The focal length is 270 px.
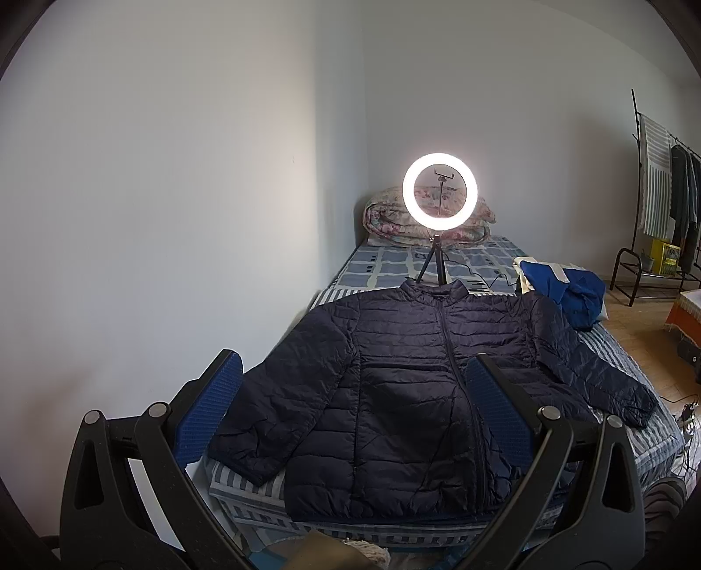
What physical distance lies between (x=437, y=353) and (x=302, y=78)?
862mm

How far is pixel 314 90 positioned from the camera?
747mm

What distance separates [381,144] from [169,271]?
5.919 ft

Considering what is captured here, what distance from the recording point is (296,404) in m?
0.45

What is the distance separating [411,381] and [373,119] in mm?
1833

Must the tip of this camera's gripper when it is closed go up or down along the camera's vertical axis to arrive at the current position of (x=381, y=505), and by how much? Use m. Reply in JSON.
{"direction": "down", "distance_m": 0.263}

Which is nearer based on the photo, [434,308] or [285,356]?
[285,356]

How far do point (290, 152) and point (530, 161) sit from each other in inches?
71.30

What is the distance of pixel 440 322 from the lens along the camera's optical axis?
2.331 ft

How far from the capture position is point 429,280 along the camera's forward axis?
1.03m

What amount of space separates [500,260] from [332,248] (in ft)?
2.91

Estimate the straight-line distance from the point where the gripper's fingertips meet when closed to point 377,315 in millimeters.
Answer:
637

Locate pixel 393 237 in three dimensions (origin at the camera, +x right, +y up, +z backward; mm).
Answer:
(226, 231, -1500)

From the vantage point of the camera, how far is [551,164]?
149.2 cm

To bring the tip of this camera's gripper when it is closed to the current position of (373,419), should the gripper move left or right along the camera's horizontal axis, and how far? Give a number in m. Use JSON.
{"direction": "right", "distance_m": 0.036}

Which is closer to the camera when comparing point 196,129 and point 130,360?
point 130,360

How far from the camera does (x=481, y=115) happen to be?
4.988 feet

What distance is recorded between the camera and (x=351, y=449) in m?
0.36

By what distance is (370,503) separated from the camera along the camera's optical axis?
0.859 ft

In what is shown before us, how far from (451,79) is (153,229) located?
6.807 ft

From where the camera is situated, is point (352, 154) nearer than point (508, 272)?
No

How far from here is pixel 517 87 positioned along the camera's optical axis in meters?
1.35

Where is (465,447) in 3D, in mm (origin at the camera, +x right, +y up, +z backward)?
(168, -254, -319)

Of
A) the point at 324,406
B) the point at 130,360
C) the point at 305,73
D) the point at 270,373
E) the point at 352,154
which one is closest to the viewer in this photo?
the point at 130,360

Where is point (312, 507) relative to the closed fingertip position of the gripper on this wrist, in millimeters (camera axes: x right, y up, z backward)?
(-54, -266, -123)

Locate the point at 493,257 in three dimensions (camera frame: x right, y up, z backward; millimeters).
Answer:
(774, 116, -1331)

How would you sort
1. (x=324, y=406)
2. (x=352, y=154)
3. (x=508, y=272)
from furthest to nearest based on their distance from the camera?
(x=352, y=154), (x=508, y=272), (x=324, y=406)
